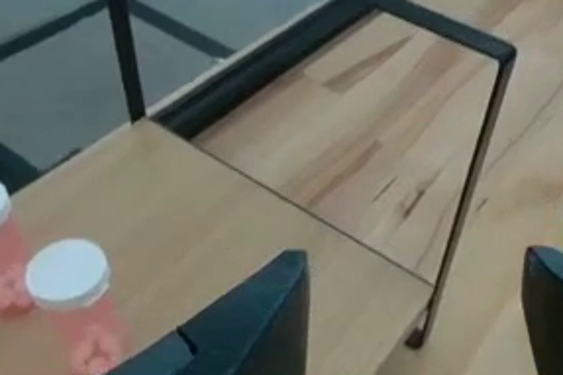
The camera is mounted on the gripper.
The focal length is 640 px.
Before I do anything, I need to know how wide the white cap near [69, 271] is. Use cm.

2.7 centimeters, roughly.

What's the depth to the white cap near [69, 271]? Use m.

Estimated at 0.217 meters.

